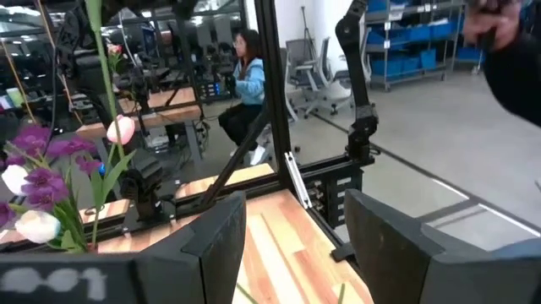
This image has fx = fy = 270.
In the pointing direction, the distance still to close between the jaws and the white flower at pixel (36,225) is 18.8cm.
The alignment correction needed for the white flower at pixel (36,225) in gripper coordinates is 30.3cm left and 14.2cm down.
